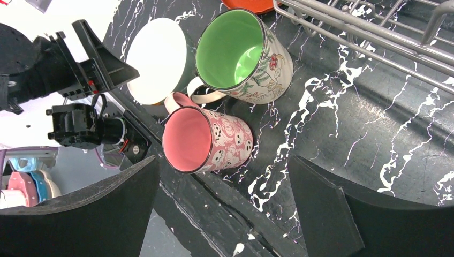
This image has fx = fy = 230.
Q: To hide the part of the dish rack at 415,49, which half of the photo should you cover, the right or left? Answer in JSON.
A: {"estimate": "right"}
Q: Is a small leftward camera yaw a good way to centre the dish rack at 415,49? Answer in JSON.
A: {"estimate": "no"}
